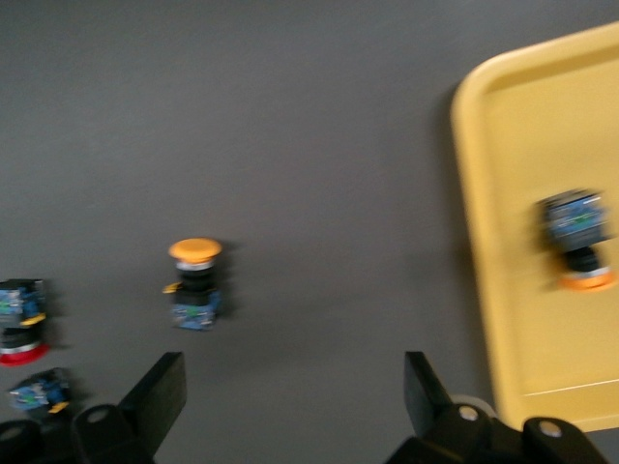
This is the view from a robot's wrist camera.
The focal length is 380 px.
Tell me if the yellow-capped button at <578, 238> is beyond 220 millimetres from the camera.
Yes
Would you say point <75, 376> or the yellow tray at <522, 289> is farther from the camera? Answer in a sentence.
Comparing how far point <75, 376> and the yellow tray at <522, 289> are from the camera, the farther is point <75, 376>.
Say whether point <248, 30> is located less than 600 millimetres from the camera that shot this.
Yes
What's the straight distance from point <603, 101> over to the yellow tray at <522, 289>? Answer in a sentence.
The distance of point <603, 101> from the yellow tray at <522, 289> is about 163 millimetres.
